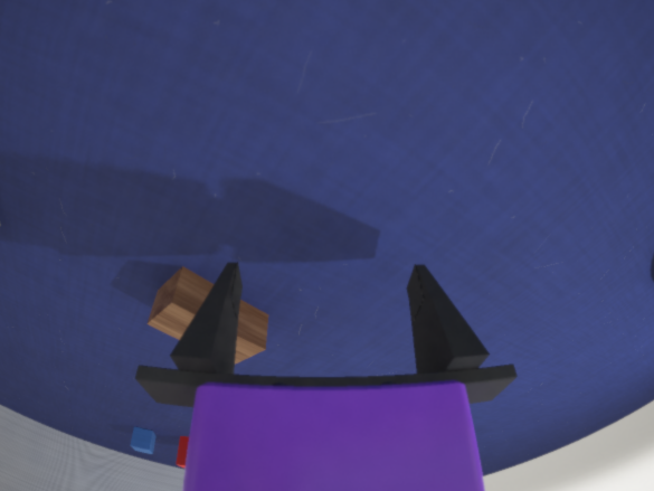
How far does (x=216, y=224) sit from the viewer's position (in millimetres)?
155

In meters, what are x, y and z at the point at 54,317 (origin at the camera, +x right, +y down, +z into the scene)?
(-0.206, 0.056, 0.214)

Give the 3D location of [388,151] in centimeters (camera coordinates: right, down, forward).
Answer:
(2.4, -3.5, 13.2)

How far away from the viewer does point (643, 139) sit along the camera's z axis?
12.3 centimetres

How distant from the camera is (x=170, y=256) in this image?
169mm

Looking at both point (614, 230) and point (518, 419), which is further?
point (518, 419)

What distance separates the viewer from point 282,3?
9.2 cm

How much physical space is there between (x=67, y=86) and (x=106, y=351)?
0.224 metres

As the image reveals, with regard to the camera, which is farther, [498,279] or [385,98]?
[498,279]

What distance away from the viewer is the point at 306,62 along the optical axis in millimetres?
106

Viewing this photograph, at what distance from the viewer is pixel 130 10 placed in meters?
0.087

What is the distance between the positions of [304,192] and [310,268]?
47 mm

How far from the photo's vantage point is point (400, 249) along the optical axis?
0.558ft

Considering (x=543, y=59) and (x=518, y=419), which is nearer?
(x=543, y=59)

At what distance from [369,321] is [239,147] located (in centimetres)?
13.3

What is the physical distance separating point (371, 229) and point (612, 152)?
12.6 centimetres

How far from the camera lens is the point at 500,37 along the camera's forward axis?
0.098m
